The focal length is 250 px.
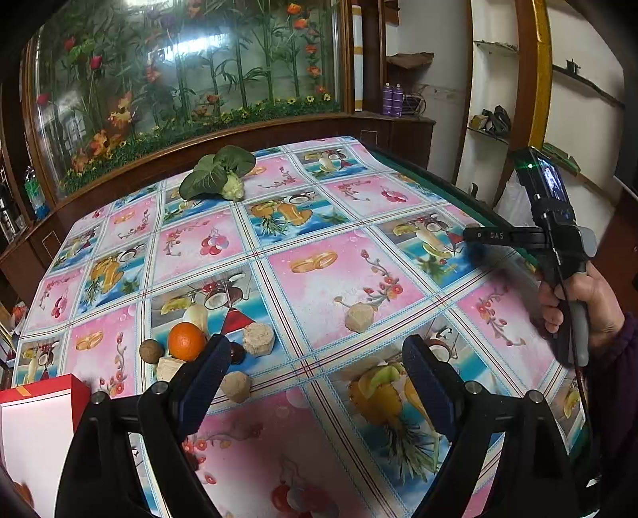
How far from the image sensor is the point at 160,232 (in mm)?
334

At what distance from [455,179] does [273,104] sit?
108.5cm

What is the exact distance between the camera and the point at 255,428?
0.473 feet

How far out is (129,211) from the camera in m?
0.39

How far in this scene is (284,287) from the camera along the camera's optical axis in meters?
0.24

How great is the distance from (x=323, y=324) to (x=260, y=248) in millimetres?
129

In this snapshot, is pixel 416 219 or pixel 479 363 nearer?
pixel 479 363

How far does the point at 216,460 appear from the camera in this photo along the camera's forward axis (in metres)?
0.12

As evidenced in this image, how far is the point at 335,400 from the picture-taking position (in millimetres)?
160

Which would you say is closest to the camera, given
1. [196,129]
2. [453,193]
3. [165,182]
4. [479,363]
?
[479,363]

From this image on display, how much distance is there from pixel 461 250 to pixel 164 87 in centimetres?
136.1

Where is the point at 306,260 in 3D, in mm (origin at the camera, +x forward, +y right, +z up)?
(270, -11, 10)

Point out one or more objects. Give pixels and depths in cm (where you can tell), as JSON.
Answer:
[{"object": "red-rimmed tray", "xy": [40, 399]}, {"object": "glossy fruit-print tablecloth", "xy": [339, 275], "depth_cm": 25.3}, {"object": "orange", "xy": [186, 342], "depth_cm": 16.7}]

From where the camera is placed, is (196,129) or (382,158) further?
(196,129)

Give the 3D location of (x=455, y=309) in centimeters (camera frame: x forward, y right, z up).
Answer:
(21.2, 13.6, -3.9)

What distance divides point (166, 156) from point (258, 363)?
1.18 meters

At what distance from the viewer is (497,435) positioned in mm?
121

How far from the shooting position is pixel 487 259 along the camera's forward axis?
0.26m
